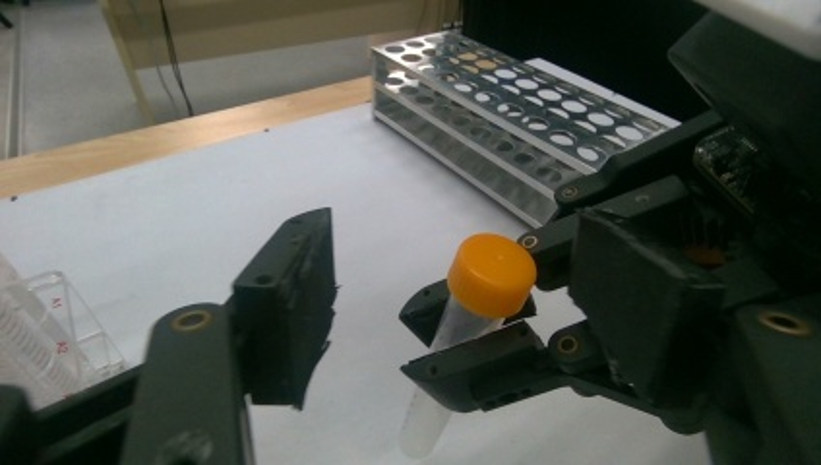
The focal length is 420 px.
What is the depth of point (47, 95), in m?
1.853
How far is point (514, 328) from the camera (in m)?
0.110
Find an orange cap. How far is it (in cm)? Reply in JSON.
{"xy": [490, 276], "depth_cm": 10.4}
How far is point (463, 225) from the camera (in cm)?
32.2
